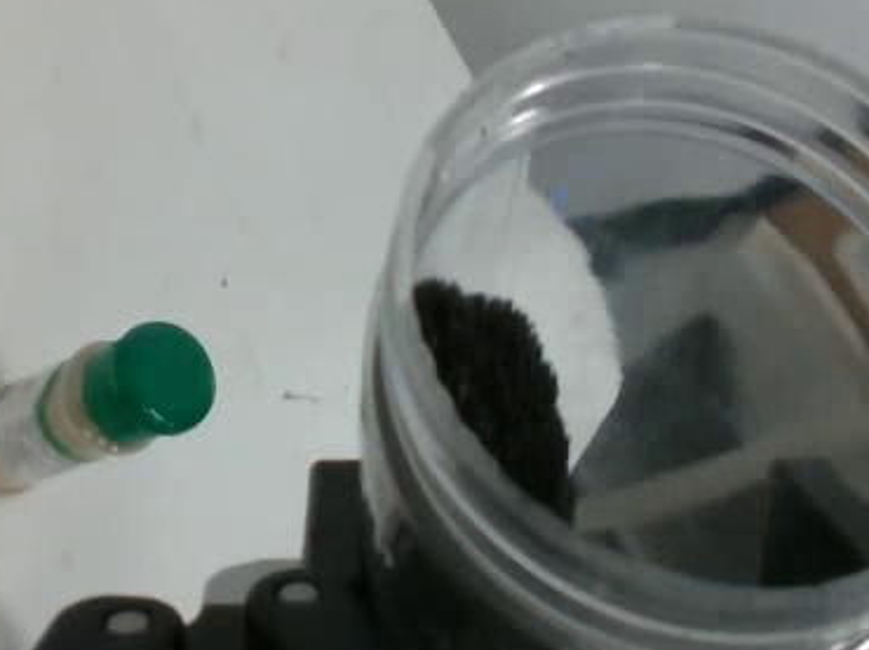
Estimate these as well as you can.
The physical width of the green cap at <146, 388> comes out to 4.0 cm.
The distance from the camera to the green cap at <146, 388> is 43.0 cm.
